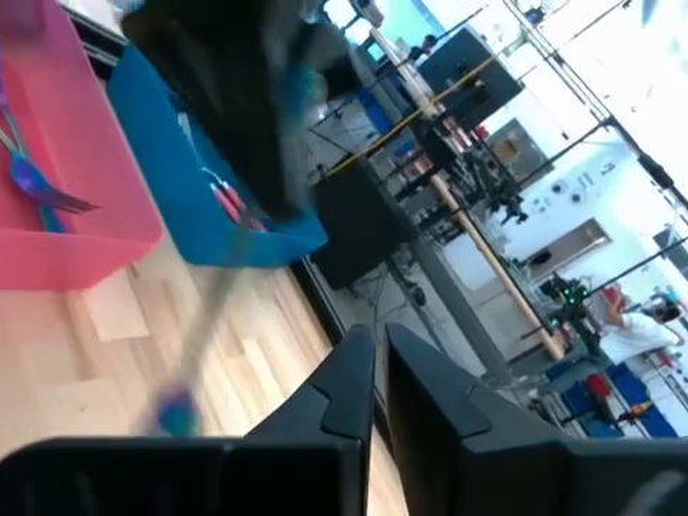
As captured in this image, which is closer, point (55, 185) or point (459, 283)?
point (55, 185)

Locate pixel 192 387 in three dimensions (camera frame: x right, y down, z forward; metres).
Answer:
(-0.114, 0.098, 0.348)

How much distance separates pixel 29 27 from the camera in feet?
1.231

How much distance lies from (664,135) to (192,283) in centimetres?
468.7

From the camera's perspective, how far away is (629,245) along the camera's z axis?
418.9cm

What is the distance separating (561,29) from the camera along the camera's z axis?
408.4 cm

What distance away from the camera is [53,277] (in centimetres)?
28.4

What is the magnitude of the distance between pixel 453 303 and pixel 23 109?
255.0 cm

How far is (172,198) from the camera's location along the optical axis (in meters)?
0.432

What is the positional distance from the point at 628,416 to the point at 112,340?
5.398 metres

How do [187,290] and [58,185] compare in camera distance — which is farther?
[187,290]

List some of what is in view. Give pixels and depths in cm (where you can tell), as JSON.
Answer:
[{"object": "utensil", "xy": [177, 414]}, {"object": "blue fork", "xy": [0, 102], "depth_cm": 35.1}]

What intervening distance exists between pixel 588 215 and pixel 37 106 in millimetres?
4632

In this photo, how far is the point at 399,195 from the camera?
125.45 inches

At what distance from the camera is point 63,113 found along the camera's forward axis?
14.29 inches

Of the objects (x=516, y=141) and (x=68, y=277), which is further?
(x=516, y=141)

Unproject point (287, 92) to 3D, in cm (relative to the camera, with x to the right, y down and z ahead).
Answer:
(-2.0, -5.7, 16.0)

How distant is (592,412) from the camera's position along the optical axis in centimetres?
473.0
